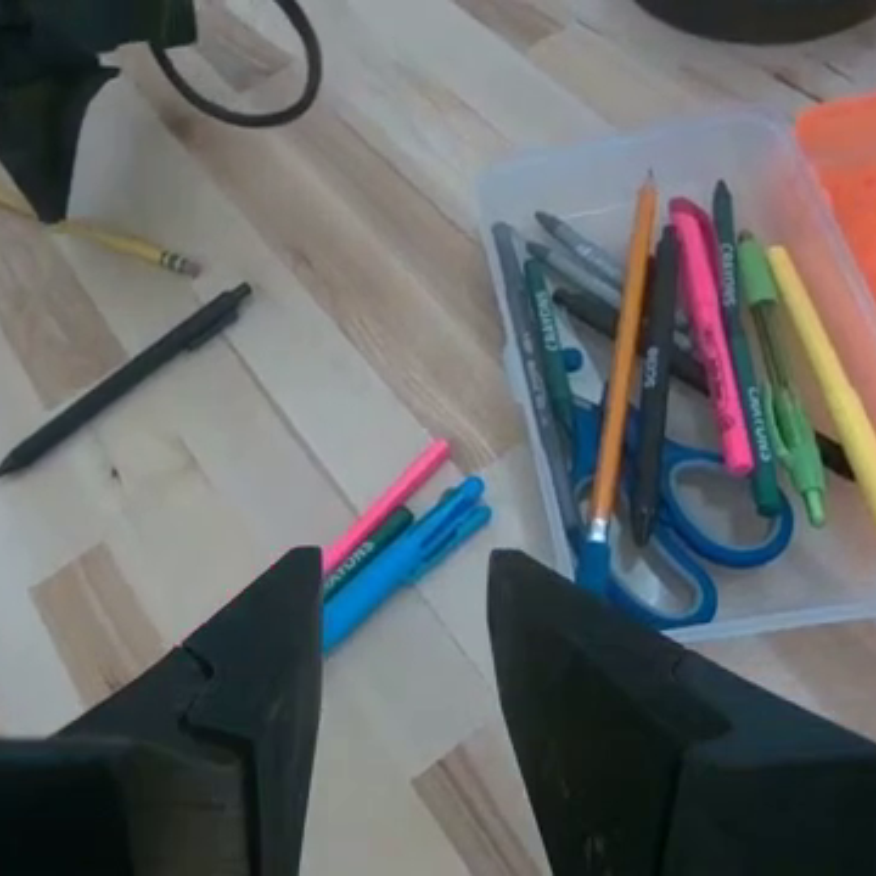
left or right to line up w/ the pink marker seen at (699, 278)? right
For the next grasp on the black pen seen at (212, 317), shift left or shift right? left
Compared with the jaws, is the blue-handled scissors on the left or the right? right
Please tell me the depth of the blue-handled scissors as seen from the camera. about 28.9 centimetres
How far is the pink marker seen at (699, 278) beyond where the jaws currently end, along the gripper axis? about 23.4 centimetres
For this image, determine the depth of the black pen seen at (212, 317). about 37.6 centimetres
